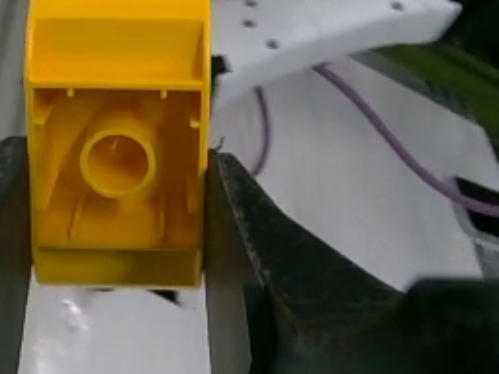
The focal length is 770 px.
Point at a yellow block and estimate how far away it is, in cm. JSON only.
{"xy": [116, 34], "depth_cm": 13.2}
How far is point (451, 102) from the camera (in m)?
1.01
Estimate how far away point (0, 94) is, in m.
0.60
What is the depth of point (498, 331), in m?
0.03
